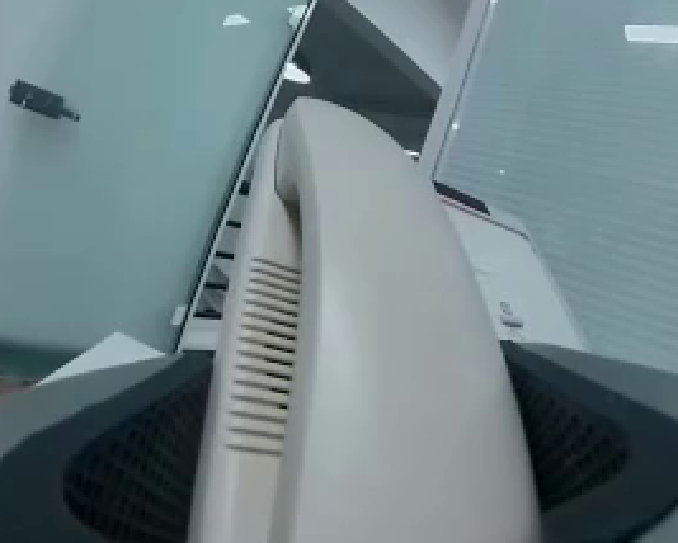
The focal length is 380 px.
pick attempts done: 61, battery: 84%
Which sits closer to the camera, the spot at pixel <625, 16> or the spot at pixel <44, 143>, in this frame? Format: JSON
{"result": "spot at pixel <625, 16>"}
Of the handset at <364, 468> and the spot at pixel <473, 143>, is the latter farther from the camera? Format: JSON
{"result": true}
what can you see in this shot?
there's a pale telephone with its handset up close, dark gripper parts on both sides, a white device behind it and some glass-like panels.
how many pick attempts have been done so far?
61 pick attempts have been done.
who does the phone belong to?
i can't tell who owns it just from the photo.
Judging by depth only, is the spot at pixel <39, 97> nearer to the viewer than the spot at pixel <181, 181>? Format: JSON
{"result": true}
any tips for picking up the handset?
grip it gently around the middle of its sides and lift it straight off the base so it doesn't slip.
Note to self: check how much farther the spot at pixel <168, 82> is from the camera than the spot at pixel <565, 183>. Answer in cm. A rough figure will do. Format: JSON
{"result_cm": 49}
